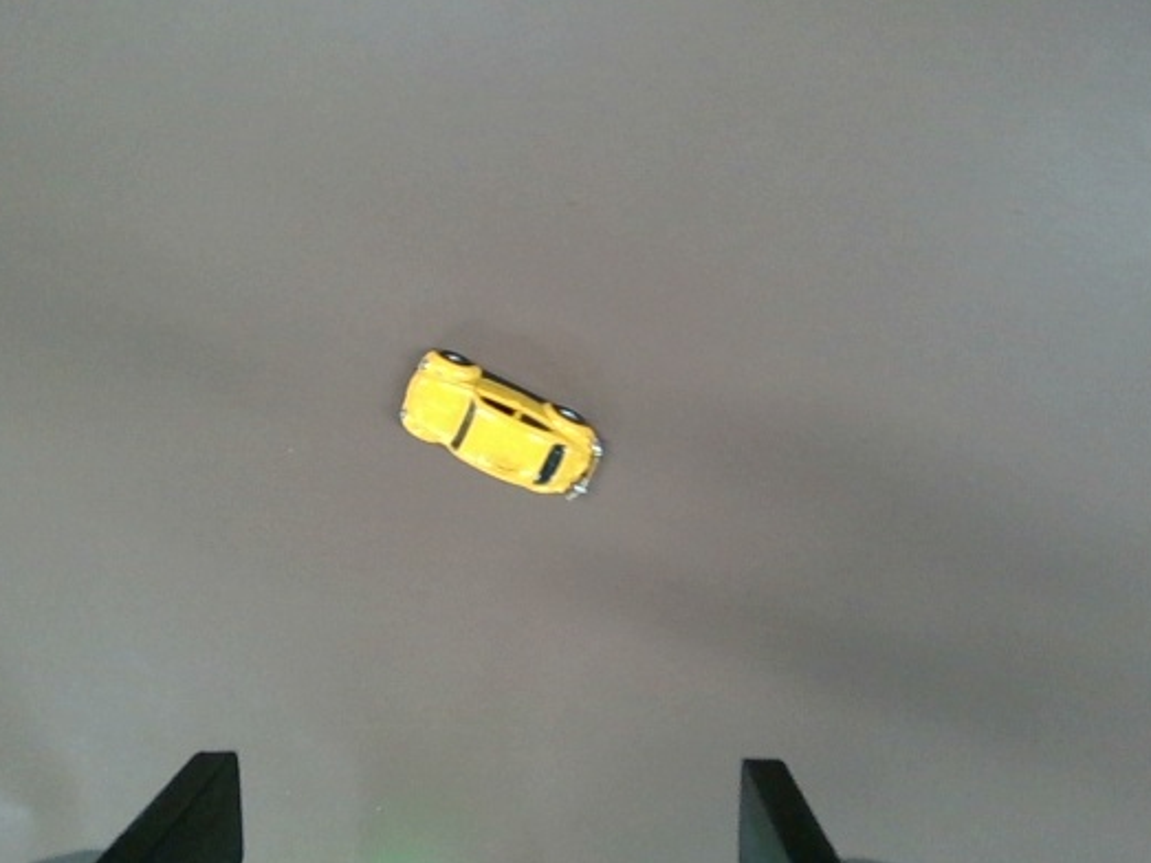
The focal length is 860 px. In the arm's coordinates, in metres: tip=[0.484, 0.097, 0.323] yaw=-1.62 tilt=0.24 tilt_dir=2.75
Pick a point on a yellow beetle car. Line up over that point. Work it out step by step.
Yellow beetle car: at (531, 441)
Where the gripper would land: (575, 379)
Offset right in the image ≈ -0.022 m
Offset up in the image ≈ -0.024 m
Image right, in the arm's axes = (cos(yaw), sin(yaw)) = (cos(-1.62), sin(-1.62)) = (-0.049, -0.999)
Image up, in the arm's axes = (-sin(yaw), cos(yaw)) = (0.999, -0.049)
Move = offset right * image right + offset up * image up = -0.022 * (-0.049, -0.999) + (-0.024) * (0.999, -0.049) = (-0.023, 0.023) m
Target = tip + move = (0.484, 0.097) + (-0.023, 0.023) = (0.461, 0.120) m
Length of the move = sqrt((-0.023)^2 + 0.023^2) = 0.033 m
Lined up already (within 0.02 m)? 0.033 >= 0.02, so no
